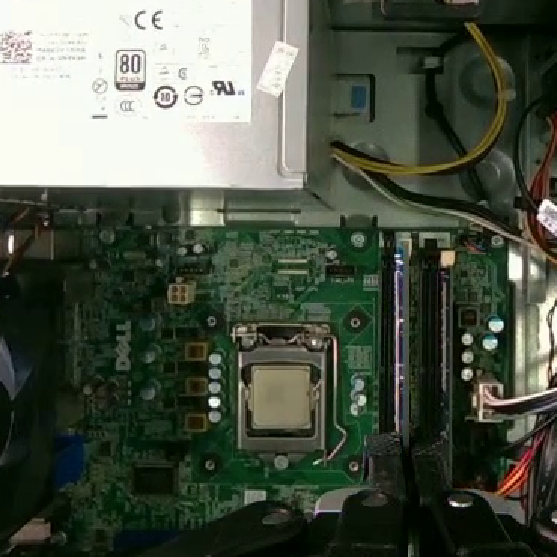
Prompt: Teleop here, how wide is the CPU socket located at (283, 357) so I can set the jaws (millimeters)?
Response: About 44 mm.

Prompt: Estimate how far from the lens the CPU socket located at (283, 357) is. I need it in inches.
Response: About 12.1 in.

